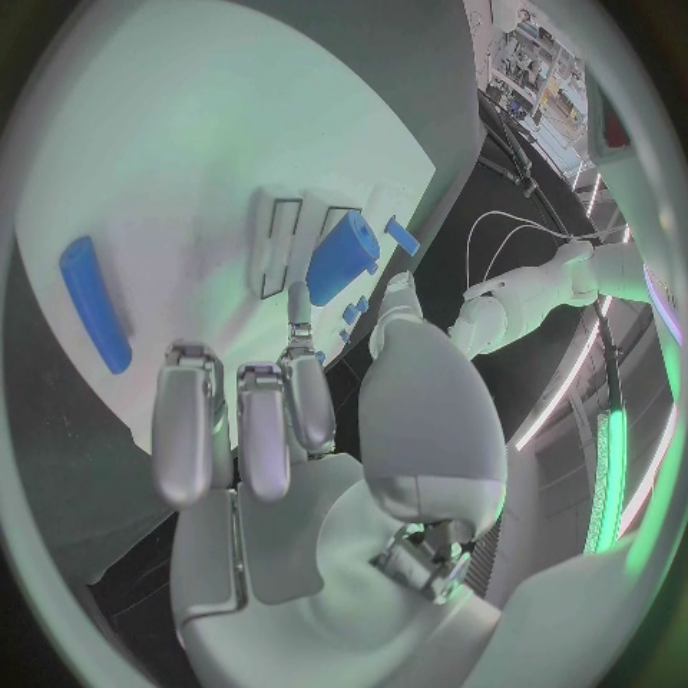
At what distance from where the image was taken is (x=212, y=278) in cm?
9.1

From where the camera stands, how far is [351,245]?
10.8cm

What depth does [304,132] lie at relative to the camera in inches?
2.97

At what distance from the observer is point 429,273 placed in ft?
2.128

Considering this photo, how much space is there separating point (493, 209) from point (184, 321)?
79.3 centimetres

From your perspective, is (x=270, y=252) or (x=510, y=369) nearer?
(x=270, y=252)

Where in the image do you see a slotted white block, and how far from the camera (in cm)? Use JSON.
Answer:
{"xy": [280, 244], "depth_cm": 10.6}

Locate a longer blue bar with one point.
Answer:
(96,303)

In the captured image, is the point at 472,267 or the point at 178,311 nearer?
the point at 178,311

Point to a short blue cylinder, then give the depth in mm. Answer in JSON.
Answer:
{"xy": [343, 258], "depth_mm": 114}

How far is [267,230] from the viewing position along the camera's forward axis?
0.095 metres

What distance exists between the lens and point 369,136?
0.347ft

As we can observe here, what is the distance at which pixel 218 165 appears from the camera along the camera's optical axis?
2.28 inches

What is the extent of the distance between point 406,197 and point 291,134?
0.188 m

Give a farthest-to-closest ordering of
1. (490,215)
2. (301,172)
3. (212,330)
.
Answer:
(490,215) > (212,330) > (301,172)

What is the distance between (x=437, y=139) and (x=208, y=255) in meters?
0.276

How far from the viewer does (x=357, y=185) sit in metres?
0.133

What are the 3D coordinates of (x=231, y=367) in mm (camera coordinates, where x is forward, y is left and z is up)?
(152, 92, -17)

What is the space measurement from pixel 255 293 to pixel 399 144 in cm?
16.0

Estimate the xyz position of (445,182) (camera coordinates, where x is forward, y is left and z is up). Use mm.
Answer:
(304, -215, 259)
